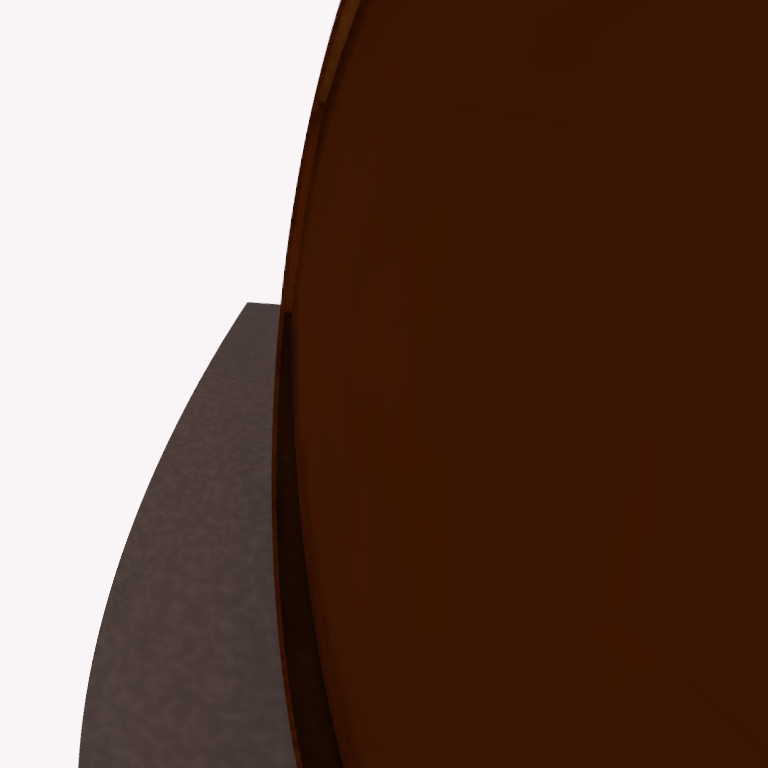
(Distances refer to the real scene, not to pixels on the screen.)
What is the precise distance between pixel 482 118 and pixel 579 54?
0.089 m

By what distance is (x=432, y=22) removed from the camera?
0.239 meters

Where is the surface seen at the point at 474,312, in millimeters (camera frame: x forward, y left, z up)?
(185, -50, 39)

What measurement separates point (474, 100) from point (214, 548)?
138.3 centimetres

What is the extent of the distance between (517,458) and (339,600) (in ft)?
1.691

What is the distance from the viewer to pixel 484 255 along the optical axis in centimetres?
17.5

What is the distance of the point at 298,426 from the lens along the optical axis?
158.5 centimetres

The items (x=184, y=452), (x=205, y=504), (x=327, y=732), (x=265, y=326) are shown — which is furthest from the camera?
(x=265, y=326)

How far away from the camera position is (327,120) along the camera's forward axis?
2.108 meters

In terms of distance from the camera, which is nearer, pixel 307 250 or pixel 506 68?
pixel 506 68

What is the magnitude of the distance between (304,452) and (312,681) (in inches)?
30.31

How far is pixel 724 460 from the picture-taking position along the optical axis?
5.7 centimetres

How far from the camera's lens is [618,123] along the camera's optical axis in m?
0.081

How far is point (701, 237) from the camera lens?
6.2 centimetres

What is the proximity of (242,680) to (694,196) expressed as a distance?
1.160 m

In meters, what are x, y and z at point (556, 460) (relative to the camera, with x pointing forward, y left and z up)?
(0.120, -0.066, -0.029)

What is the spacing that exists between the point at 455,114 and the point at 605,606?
0.302m

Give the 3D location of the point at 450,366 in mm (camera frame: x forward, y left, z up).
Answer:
(209, -40, 11)

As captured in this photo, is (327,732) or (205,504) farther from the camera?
(205,504)

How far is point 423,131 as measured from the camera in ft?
0.867

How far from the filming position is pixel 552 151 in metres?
0.118

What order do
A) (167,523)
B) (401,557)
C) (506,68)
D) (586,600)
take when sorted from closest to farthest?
(586,600) → (506,68) → (401,557) → (167,523)

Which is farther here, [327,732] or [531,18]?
[327,732]
